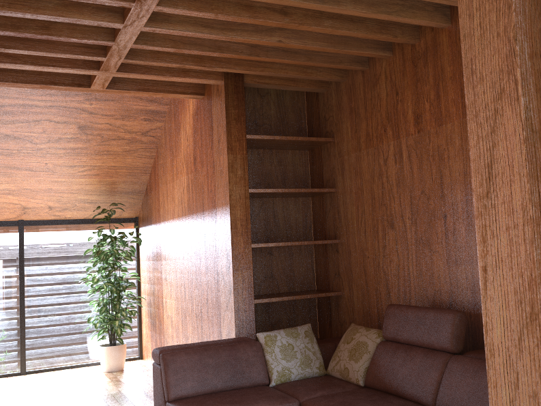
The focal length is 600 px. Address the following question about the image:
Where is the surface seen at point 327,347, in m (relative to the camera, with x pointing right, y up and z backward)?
(0.38, -0.96, -4.00)

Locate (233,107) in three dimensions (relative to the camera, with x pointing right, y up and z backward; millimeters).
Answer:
(-252, 659, -4191)

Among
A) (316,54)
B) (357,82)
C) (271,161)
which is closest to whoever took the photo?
(316,54)

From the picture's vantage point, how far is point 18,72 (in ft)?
13.4

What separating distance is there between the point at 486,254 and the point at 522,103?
203 mm

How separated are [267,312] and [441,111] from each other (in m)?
2.08

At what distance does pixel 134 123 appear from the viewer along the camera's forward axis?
18.5ft

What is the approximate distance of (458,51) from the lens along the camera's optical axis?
3.22 meters

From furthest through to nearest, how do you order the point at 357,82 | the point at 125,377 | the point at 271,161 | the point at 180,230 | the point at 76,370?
the point at 76,370, the point at 125,377, the point at 180,230, the point at 271,161, the point at 357,82

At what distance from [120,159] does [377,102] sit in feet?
9.79

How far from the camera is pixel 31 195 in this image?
6103 millimetres

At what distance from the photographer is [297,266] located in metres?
4.74

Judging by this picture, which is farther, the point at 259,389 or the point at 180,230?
the point at 180,230

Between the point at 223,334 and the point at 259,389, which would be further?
the point at 223,334

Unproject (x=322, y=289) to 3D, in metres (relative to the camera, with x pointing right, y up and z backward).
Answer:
(0.40, -0.67, -4.69)

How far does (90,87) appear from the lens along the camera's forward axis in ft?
14.0

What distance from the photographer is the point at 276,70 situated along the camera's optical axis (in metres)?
4.07

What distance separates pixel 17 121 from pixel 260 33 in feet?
9.20

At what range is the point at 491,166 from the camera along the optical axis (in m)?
0.78

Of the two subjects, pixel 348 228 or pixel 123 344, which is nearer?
pixel 348 228

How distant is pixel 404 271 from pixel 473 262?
2.03 ft

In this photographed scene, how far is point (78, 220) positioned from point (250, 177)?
2757 mm

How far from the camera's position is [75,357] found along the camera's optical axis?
21.3 ft
